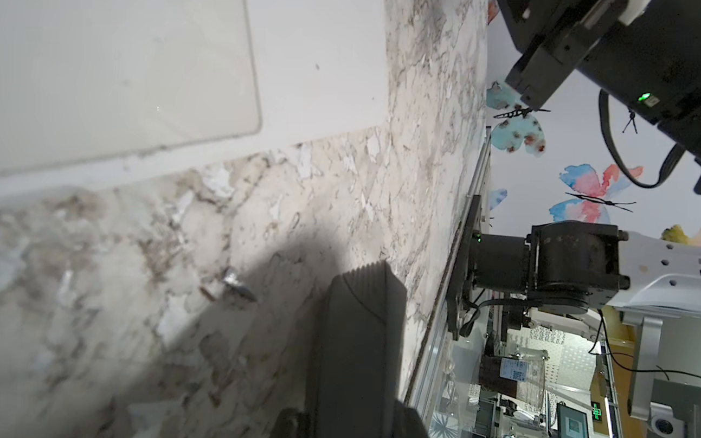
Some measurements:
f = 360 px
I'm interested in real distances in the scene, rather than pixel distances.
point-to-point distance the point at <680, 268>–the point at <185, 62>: 44.8 centimetres
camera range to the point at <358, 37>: 13.2 centimetres
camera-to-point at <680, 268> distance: 35.0 centimetres
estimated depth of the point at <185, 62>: 6.8 centimetres
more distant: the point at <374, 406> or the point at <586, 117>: the point at <586, 117>
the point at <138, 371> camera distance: 7.1 centimetres
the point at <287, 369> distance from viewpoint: 11.8 centimetres
